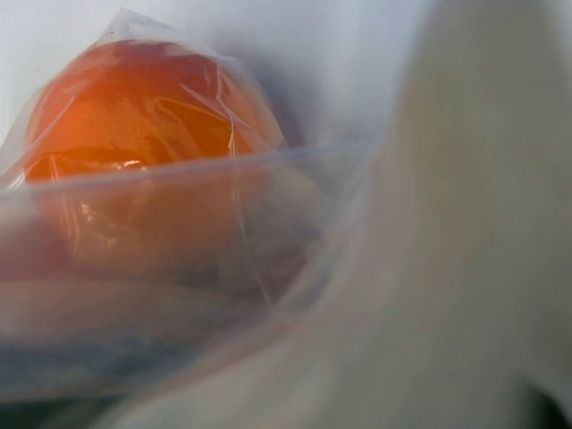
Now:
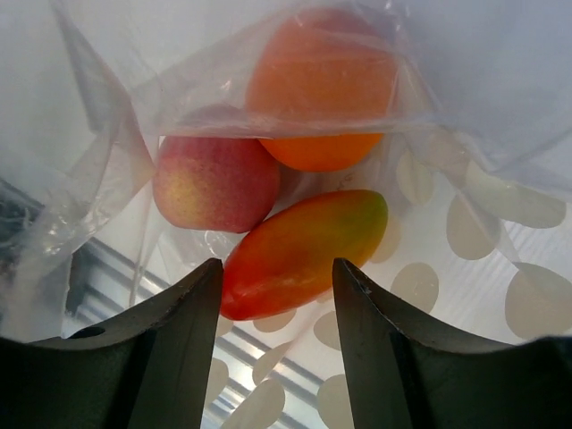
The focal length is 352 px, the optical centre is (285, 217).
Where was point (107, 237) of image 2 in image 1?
out of view
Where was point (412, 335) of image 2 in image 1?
on the gripper
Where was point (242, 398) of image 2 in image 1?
out of view
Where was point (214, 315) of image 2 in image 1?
on the gripper
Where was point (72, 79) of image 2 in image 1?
out of view
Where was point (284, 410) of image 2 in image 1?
out of view
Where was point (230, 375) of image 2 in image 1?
out of view
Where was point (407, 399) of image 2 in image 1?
on the gripper
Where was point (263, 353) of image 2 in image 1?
out of view
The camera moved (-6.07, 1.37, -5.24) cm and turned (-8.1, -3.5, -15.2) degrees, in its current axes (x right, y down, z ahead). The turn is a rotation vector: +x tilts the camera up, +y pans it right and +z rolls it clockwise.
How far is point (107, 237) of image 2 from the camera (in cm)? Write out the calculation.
Match in image 1: out of view, so can't triangulate
Depth by eye ≈ 29.4 cm
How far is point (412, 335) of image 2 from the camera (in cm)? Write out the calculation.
Match in image 1: it moves with the camera, so can't triangulate
Depth by eye ≈ 7.2 cm
